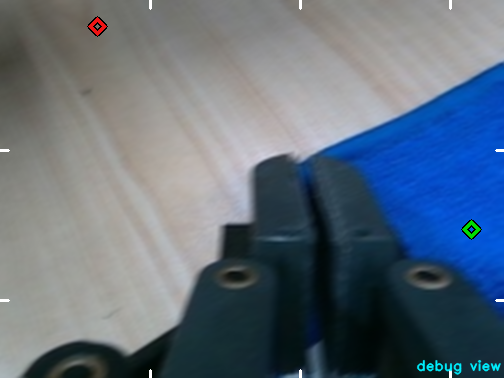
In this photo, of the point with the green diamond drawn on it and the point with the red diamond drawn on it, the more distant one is the point with the red diamond drawn on it.
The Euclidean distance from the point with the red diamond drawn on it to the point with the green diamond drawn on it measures twelve centimetres.
